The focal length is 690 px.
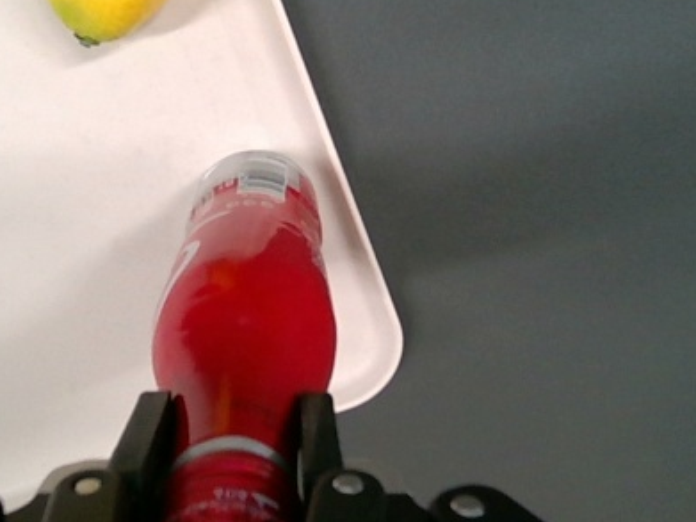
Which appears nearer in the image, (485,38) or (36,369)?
(485,38)

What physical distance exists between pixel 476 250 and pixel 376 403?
0.087m

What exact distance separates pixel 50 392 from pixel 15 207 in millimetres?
90

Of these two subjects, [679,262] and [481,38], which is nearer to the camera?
[481,38]

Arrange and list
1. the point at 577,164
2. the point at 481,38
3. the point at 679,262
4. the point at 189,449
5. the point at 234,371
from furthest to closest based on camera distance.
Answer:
the point at 679,262
the point at 577,164
the point at 481,38
the point at 234,371
the point at 189,449

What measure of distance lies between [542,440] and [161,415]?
0.256 meters

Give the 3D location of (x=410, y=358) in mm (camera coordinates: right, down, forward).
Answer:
(28, 44, 325)

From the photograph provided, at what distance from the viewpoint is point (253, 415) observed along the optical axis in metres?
0.144

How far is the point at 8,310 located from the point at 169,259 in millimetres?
76

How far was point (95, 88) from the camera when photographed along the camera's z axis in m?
0.256

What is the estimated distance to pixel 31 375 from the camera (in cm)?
30.2

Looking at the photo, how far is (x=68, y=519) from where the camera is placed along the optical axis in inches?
3.97

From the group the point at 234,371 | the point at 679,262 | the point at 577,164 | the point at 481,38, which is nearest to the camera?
the point at 234,371

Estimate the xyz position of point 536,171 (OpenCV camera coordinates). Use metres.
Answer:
(0.078, -0.038, 0.296)

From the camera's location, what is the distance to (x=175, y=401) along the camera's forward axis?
0.497 feet

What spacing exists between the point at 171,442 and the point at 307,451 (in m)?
0.034

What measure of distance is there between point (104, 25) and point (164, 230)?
92 millimetres

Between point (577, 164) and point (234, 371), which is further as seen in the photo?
point (577, 164)

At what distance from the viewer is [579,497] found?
1.213ft

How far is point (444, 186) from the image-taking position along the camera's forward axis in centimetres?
29.3

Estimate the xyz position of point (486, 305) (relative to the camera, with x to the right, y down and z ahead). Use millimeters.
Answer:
(61, 19, 319)

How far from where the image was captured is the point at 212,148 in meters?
0.272

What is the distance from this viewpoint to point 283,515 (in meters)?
0.123
